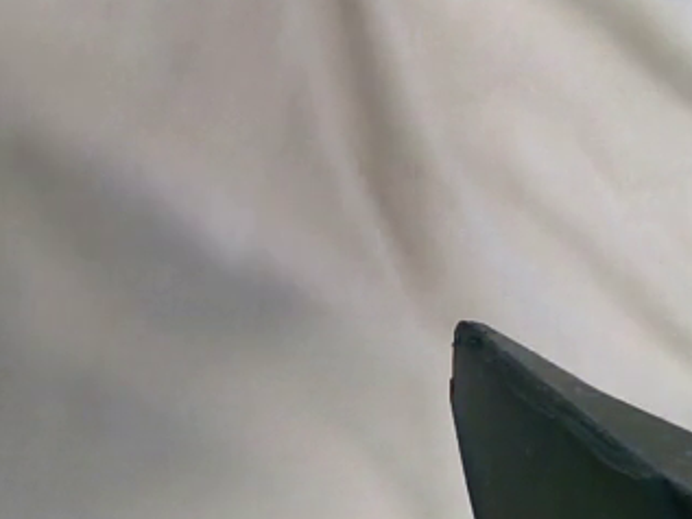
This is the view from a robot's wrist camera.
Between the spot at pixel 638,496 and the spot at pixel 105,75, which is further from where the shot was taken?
the spot at pixel 105,75
